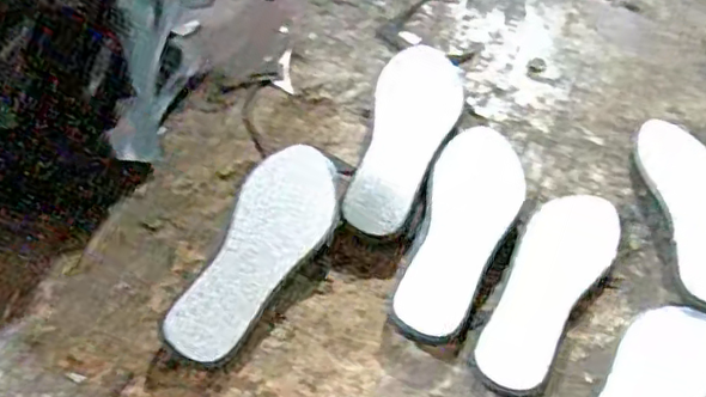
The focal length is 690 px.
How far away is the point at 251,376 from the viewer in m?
0.603

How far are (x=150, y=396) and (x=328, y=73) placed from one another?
15.40 inches

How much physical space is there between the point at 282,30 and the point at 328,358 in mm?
394

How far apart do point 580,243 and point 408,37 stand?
1.065 ft

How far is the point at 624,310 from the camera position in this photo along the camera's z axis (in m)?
0.639

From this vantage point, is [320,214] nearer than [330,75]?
Yes

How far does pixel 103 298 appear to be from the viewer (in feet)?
2.099

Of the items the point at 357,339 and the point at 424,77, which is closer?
the point at 357,339

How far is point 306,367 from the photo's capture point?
1.989 feet

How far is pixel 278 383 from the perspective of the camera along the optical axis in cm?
59.9

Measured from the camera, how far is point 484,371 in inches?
23.70

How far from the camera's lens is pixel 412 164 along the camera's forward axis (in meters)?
0.686

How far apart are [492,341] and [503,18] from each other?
16.40 inches

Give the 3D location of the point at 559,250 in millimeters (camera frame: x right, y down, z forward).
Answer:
(199, 50, 650)

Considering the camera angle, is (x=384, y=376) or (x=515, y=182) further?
(x=515, y=182)

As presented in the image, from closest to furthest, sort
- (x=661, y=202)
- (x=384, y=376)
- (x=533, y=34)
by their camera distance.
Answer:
(x=384, y=376) < (x=661, y=202) < (x=533, y=34)

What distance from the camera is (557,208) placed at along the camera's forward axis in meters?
0.678

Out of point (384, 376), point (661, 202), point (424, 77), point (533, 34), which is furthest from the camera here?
point (533, 34)

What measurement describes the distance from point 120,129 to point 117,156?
0.029m

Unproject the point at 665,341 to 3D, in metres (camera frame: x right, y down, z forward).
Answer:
(0.280, 0.128, 0.594)

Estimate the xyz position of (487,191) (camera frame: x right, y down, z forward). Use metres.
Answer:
(0.133, -0.006, 0.672)

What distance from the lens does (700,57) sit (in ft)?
2.650

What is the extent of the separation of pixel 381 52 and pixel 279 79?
12.4 cm
